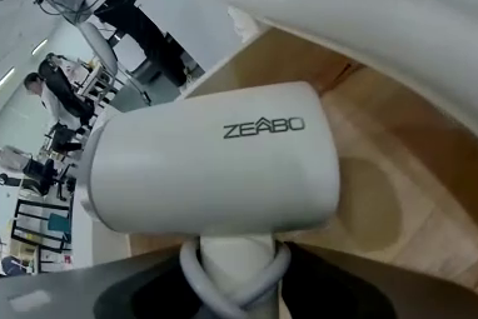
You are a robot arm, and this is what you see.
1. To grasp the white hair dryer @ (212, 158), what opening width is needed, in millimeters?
I'd estimate 64 mm.
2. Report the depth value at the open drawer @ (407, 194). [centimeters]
It's about 10.7 cm away.
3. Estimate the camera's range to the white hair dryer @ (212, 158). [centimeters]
The camera is 7.2 cm from the white hair dryer @ (212, 158).
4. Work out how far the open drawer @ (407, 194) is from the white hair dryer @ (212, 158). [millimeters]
They're about 136 mm apart.
